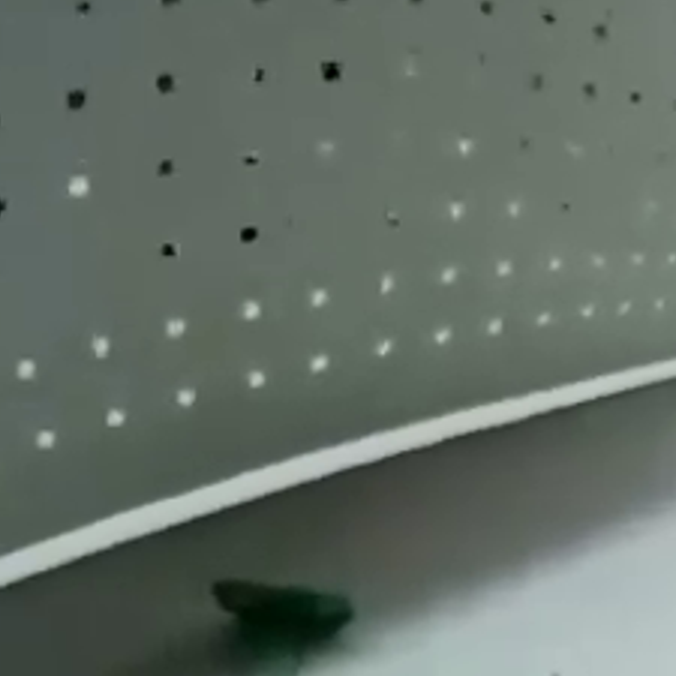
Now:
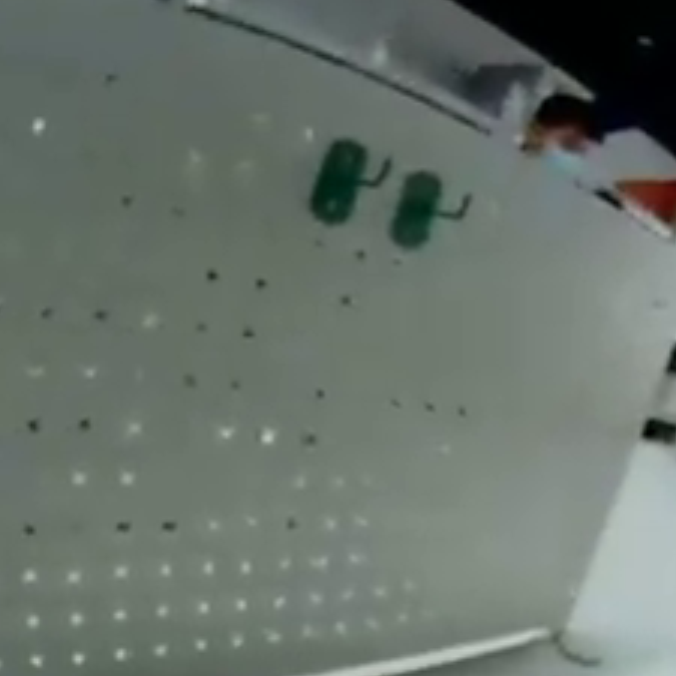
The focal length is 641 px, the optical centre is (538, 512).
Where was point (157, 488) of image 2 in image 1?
[144, 104]
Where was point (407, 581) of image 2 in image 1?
[593, 254]
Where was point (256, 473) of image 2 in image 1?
[330, 59]
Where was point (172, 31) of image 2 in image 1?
out of view
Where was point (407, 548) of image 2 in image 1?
[593, 199]
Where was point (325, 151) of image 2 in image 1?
out of view
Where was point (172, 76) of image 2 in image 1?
out of view
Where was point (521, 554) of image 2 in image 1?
out of view
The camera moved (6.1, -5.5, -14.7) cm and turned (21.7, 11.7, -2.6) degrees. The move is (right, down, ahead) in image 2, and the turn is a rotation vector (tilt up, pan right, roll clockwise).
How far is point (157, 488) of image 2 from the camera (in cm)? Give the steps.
Match in image 1: (144, 104)
Lens distortion: too large to triangulate
Depth by eye ≈ 27.8 cm
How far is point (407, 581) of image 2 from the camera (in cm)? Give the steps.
Match in image 1: (593, 254)
Lens distortion: too large to triangulate
Depth by eye ≈ 43.6 cm
